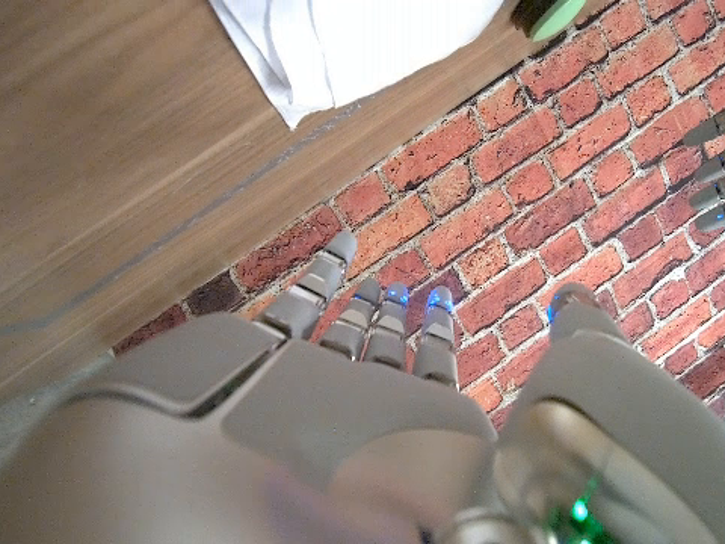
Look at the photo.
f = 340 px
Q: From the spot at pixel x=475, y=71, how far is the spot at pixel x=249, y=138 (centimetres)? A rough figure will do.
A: About 35 cm, straight-line.
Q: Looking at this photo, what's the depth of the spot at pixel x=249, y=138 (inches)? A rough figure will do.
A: It's 11 in away.
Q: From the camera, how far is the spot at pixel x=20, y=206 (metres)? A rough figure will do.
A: Its depth is about 0.21 m.
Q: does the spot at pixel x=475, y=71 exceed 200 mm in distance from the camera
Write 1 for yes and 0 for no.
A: 1
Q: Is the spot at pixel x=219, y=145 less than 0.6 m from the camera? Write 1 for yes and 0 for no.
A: 1
